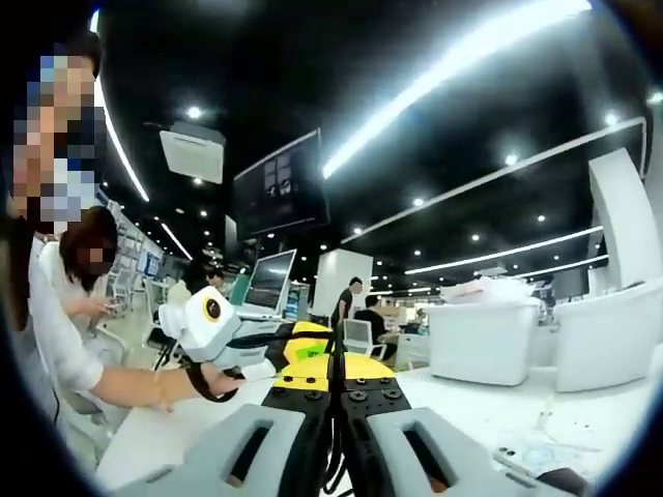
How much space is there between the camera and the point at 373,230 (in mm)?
4640

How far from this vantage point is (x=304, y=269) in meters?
5.917

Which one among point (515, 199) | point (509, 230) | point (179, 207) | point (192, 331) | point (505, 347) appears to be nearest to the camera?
point (192, 331)

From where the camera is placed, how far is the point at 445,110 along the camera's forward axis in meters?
1.794

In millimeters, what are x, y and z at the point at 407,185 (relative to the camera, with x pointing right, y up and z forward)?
(978, 965, 3133)

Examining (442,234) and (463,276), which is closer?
(442,234)

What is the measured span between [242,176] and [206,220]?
4351 millimetres

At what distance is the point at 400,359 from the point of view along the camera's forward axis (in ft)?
9.066

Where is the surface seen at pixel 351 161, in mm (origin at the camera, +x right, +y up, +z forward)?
(116, 1215, 2840)

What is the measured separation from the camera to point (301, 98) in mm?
1810

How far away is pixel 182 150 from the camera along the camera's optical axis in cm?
203.6

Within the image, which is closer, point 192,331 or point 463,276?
point 192,331

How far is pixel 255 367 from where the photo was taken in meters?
0.175

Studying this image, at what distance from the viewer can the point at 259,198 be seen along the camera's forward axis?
3.046 ft

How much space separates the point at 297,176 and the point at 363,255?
511.4 cm

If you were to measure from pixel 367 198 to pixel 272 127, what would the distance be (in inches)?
76.94

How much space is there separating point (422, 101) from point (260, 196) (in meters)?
1.940

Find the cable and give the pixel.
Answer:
[297,335]
